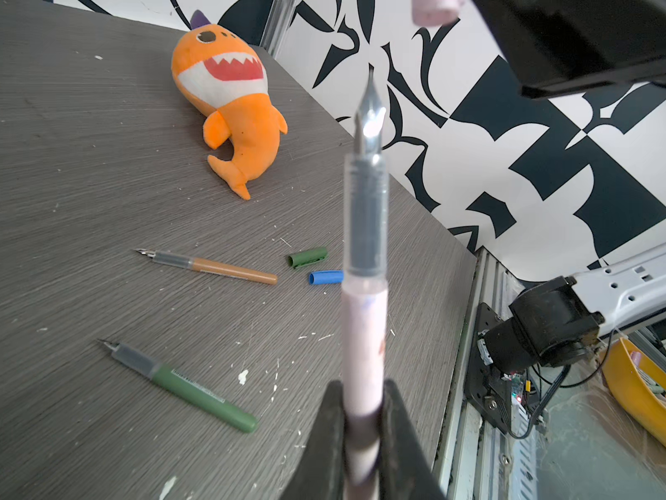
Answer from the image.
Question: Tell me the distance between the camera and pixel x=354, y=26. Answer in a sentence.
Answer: The depth is 24.3 in.

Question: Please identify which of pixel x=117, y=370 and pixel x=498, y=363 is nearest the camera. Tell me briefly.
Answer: Pixel x=117, y=370, by the look of it.

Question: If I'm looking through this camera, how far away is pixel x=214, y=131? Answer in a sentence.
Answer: The depth is 14.6 in.

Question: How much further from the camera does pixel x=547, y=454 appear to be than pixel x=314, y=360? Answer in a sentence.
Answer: Depth difference is 2.7 in.

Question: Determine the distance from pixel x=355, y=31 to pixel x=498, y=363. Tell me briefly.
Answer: About 27.1 in apart.

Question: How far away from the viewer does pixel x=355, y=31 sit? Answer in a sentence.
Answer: The camera is 24.4 in from pixel x=355, y=31.

